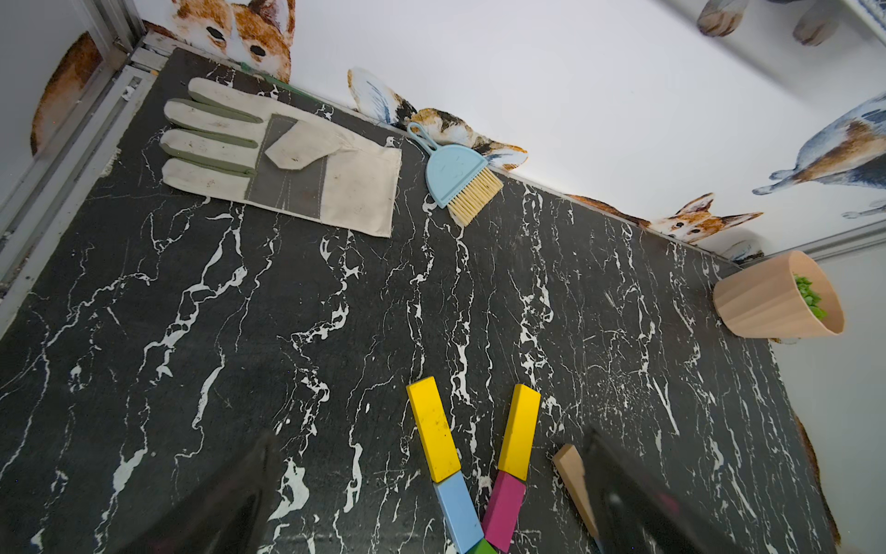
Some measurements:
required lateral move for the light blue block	right
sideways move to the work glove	left by 198 mm
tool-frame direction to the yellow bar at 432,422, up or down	down
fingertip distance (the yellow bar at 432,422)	243 mm
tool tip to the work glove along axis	303 mm
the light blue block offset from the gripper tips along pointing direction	105 mm
